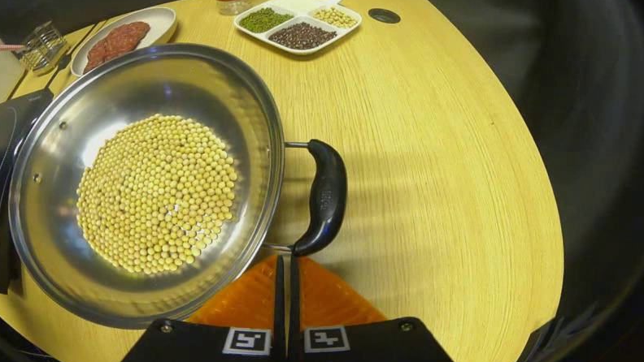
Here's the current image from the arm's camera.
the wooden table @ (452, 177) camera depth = 0.23m
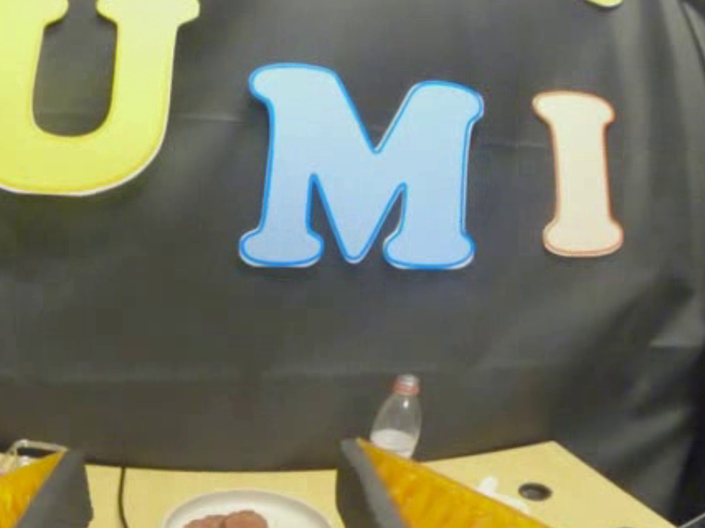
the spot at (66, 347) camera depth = 0.67m
